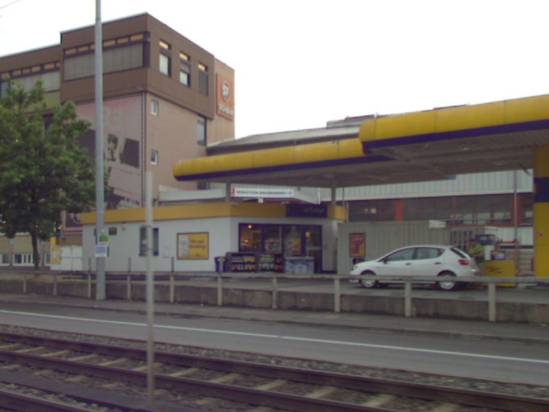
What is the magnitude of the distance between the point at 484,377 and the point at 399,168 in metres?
15.8

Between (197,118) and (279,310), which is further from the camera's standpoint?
(197,118)

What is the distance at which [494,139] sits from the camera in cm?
2003

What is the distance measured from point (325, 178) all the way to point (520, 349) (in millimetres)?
15218

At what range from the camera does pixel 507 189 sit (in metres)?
42.8

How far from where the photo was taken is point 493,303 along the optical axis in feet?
64.0

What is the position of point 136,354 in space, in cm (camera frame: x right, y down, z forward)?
(-232, 244, 1074)

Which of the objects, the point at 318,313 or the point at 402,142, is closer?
the point at 318,313

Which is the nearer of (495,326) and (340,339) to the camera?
(340,339)

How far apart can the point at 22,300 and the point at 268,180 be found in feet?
37.7

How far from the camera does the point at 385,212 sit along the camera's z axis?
148ft

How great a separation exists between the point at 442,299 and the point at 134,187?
24637 millimetres

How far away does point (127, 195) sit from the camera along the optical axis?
134ft

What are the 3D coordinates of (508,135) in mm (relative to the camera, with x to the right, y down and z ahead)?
(6239, -1836, 19716)

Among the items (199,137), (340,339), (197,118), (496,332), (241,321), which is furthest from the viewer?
(199,137)

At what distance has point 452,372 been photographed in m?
10.4

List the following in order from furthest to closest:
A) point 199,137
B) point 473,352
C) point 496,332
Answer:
point 199,137
point 496,332
point 473,352

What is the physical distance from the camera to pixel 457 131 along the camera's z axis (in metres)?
20.2

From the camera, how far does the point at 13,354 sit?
10633 mm

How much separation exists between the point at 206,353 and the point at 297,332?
5.62 meters

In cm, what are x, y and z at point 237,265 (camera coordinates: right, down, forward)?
(-161, 250, 2827)

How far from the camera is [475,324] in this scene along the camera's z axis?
57.2ft

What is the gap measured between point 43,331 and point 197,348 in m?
4.80
